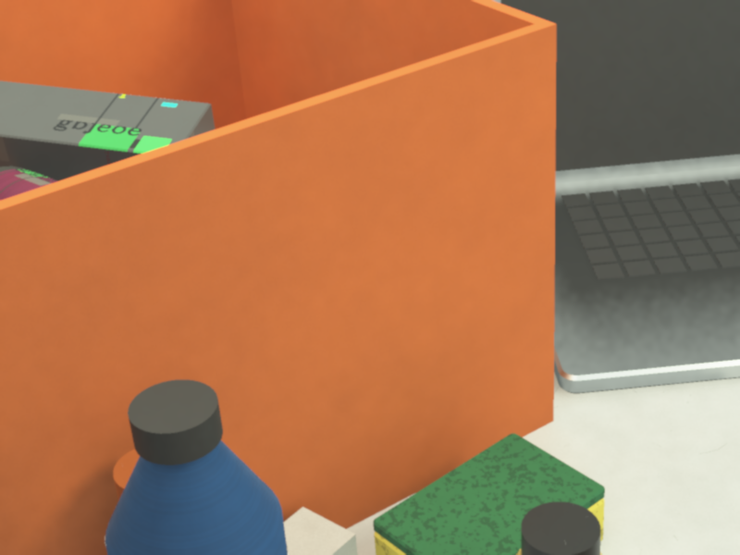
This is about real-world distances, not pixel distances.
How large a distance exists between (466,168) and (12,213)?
8.24 inches

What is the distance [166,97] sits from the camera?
2.681ft

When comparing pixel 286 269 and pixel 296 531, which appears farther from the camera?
pixel 296 531

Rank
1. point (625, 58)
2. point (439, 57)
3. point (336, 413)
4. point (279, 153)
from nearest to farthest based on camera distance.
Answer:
point (279, 153) < point (439, 57) < point (336, 413) < point (625, 58)

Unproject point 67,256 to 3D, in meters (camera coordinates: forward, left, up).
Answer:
(0.480, 0.112, 0.008)

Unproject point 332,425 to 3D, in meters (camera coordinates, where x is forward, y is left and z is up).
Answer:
(0.595, 0.017, -0.067)

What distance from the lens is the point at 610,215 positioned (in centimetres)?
85.2

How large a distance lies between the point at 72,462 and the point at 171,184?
0.393ft

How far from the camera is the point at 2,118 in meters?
0.634

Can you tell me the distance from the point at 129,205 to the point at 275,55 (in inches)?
12.86

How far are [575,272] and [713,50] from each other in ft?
0.650

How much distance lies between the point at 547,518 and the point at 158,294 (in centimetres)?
17.3

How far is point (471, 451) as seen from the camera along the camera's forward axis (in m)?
0.661

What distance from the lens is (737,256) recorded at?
797 millimetres

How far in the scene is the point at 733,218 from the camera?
838 mm

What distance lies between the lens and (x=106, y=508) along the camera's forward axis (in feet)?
1.764

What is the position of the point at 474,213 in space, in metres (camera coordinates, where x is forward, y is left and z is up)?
(0.595, -0.047, 0.029)

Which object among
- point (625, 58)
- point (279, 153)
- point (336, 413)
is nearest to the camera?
point (279, 153)

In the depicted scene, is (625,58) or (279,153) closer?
(279,153)

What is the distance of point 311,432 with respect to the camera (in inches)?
23.20

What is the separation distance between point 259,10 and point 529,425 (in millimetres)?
303

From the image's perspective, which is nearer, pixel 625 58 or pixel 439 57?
pixel 439 57

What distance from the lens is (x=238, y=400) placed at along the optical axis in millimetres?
556
